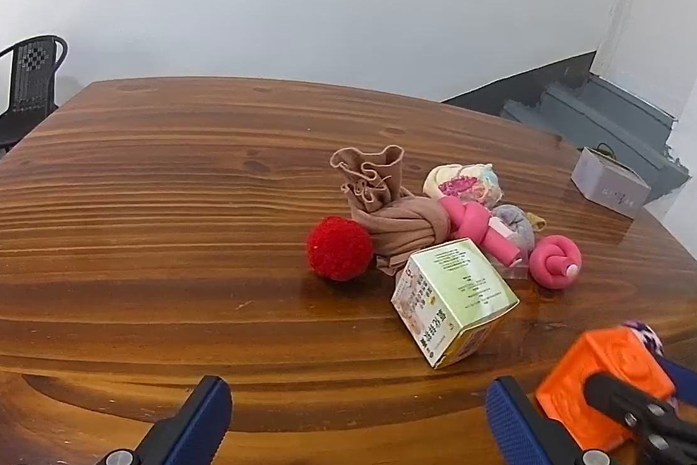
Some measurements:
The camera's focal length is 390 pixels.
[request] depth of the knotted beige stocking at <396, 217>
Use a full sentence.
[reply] In camera coordinates, the knotted beige stocking at <396, 217> has a depth of 246 mm.
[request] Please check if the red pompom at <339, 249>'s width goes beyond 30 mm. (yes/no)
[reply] Yes
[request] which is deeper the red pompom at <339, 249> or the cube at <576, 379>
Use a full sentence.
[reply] Depth comparison of the red pompom at <339, 249> and the cube at <576, 379>: the farther is the red pompom.
